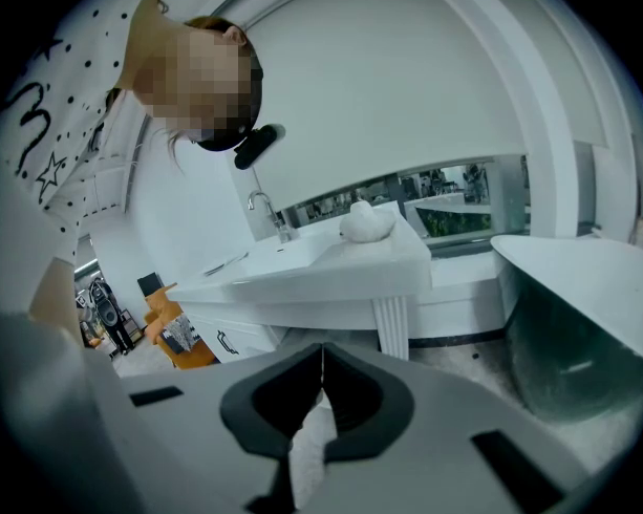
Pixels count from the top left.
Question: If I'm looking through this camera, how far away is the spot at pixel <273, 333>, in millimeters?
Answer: Around 401 mm.

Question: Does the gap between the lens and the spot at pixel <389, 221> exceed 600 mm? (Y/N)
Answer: N

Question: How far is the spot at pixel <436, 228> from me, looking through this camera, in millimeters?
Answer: Somewhere near 1228 mm.

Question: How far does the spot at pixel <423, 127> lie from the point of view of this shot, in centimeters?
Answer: The spot at pixel <423, 127> sits about 52.6 cm away.

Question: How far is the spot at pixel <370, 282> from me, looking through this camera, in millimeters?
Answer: That's 177 mm.

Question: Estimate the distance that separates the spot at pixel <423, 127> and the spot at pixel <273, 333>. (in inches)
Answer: They're about 39.5 in apart.

